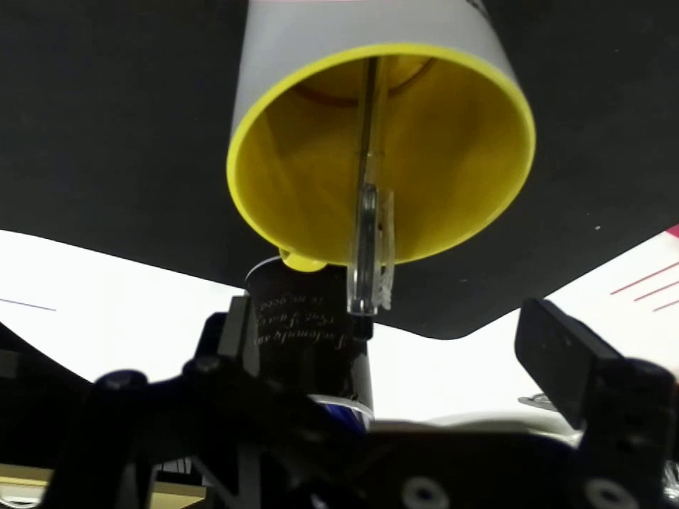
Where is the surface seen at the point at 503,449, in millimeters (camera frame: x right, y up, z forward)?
(29, -35, 95)

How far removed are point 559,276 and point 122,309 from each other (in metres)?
0.333

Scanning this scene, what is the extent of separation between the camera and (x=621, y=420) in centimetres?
9.6

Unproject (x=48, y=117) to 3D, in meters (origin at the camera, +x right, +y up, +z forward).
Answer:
(-0.142, 0.067, 0.239)

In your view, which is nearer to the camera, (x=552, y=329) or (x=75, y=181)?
(x=552, y=329)

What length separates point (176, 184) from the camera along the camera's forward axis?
11.12 inches

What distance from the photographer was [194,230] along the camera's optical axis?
316 millimetres

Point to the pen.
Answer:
(368, 241)

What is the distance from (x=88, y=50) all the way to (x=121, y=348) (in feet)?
1.038

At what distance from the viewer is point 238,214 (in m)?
0.305

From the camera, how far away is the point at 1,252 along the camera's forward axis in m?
0.330

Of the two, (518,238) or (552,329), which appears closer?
(552,329)

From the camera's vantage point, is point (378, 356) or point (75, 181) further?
point (378, 356)

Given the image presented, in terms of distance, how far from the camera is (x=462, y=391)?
55.8cm

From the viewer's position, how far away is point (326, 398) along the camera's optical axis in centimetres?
27.8

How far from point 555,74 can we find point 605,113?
0.039m

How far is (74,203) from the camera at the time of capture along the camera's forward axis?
0.290 m

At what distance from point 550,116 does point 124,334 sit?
0.367m
